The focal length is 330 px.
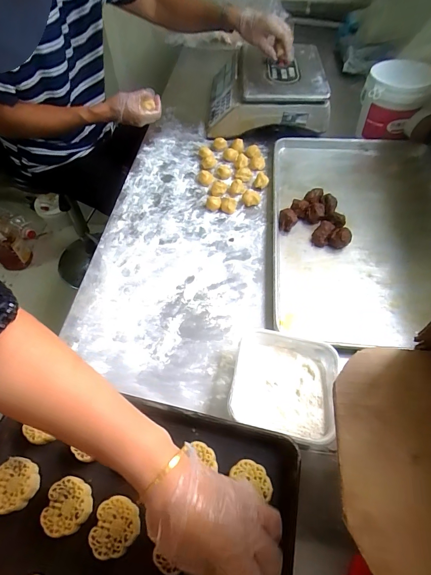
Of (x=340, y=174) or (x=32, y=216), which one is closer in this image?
(x=340, y=174)

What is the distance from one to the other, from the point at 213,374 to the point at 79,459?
0.234 meters

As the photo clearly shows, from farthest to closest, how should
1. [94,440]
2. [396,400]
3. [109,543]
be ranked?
[109,543] > [94,440] > [396,400]

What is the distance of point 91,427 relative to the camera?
0.318 metres

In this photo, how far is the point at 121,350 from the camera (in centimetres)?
59.6

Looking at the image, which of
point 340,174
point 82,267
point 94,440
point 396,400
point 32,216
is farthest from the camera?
point 32,216

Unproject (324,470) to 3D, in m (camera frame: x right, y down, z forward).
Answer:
(0.157, 0.264, 0.482)

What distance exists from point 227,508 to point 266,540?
0.050m

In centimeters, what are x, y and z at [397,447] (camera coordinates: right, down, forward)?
(11.7, 10.3, 21.5)

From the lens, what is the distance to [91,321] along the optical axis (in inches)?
24.78

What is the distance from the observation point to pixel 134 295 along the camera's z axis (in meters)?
0.662

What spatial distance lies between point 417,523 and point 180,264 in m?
0.577

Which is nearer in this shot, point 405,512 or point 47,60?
point 405,512

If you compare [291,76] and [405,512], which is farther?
[291,76]

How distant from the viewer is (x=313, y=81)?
2.800ft

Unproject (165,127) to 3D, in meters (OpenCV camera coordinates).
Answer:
(-0.149, -0.477, 0.999)

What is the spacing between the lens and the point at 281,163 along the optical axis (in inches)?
34.52

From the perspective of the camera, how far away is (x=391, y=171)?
84.8 cm

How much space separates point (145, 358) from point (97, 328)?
11.3cm

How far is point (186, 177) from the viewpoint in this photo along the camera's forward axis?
0.854 m

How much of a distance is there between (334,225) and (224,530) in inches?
23.66

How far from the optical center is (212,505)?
312 millimetres

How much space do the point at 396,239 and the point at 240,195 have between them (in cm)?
36.0
